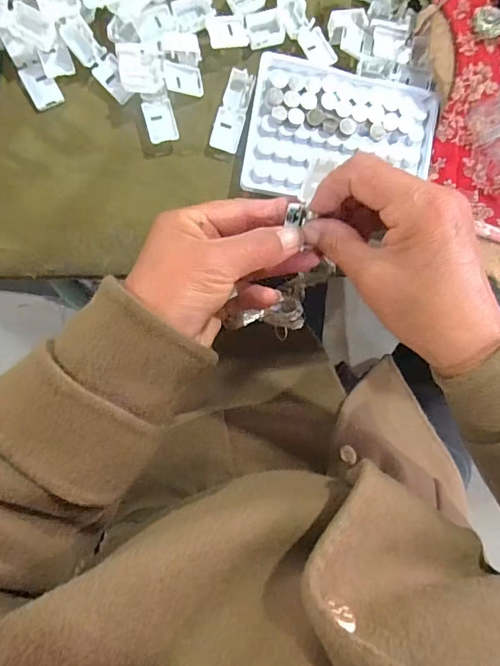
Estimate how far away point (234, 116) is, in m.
0.306
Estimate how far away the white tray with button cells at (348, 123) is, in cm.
31.2
